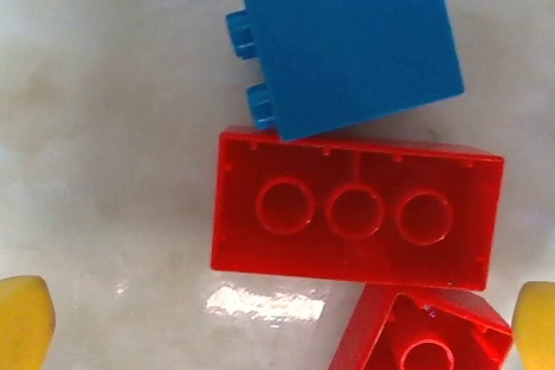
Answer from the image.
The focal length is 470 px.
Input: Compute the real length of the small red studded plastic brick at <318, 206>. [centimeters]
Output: That's around 6.4 cm.
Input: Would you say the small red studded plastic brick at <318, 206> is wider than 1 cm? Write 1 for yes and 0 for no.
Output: 1
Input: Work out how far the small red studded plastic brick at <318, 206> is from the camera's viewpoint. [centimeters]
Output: About 10.8 cm from the camera.
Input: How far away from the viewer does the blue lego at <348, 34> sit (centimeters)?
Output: The blue lego at <348, 34> sits about 9.1 cm away.
